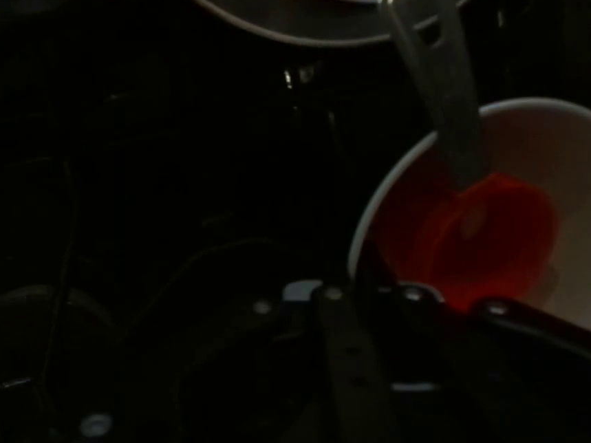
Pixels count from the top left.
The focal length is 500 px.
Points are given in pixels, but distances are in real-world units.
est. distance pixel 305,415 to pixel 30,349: 21 cm
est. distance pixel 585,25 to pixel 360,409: 31 cm
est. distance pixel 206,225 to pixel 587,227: 17 cm
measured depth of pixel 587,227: 19 cm
